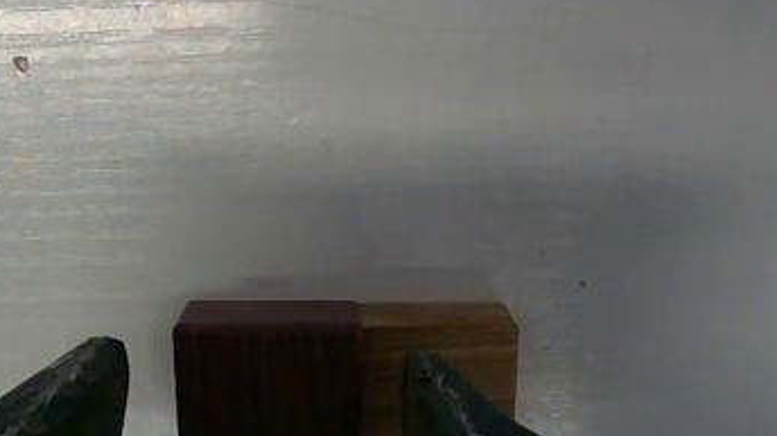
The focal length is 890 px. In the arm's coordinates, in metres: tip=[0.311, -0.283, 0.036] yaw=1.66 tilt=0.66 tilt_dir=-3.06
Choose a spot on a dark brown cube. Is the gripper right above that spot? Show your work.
Dark brown cube: pixel (265, 371)
Spot straight below the gripper: (257, 367)
Gap right in the picture ≈ 0.002 m
Gap up in the picture ≈ 0.001 m
Picture right, in the arm's axes = (cos(yaw), sin(yaw)) = (cos(1.66), sin(1.66)) = (-0.089, 0.996)
Picture up, in the arm's axes = (-sin(yaw), cos(yaw)) = (-0.996, -0.089)
Move = gap right * picture right + gap up * picture up = 0.002 * (-0.089, 0.996) + 0.001 * (-0.996, -0.089) = (-0.001, 0.002) m
Goal = tip + move = (0.311, -0.283) + (-0.001, 0.002) = (0.310, -0.281) m
Distance to move = sqrt((-0.001)^2 + 0.002^2) = 0.002 m
Lined up (within 0.02 m)? 0.002 < 0.02, so yes
